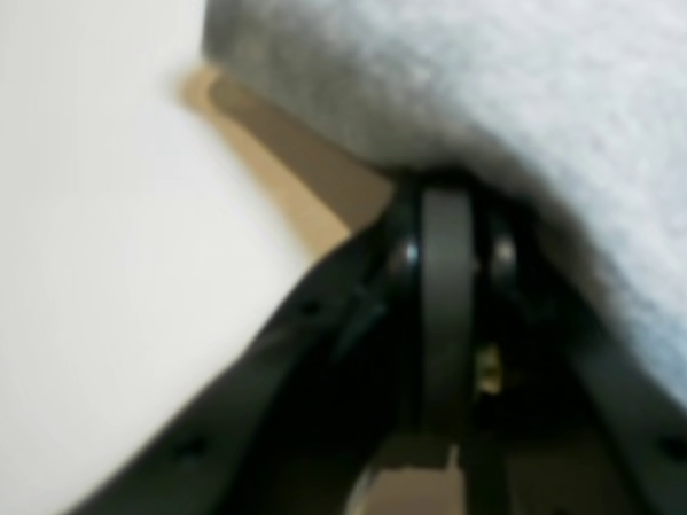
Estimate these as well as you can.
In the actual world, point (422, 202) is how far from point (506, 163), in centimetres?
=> The distance is about 1.5cm.
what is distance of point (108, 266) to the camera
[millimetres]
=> The camera is 146mm from point (108, 266).
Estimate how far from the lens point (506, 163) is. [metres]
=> Its depth is about 0.099m.
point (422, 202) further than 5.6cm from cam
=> yes
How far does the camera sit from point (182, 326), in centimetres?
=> 14.1cm from the camera.
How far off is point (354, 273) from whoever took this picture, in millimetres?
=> It's about 98mm away.
